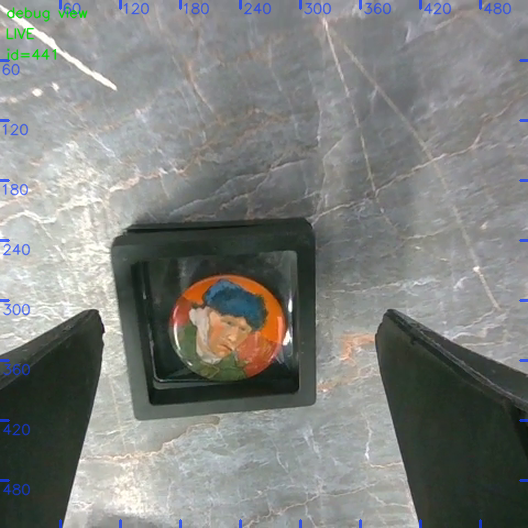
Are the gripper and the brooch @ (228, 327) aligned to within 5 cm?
Yes.
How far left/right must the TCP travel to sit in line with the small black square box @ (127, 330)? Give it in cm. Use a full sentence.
I need to move sideways to line up with the small black square box @ (127, 330), and the move is 4.1 cm to the left.
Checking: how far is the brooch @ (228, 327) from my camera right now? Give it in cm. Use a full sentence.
In camera coordinates, the brooch @ (228, 327) has a depth of 17.7 cm.
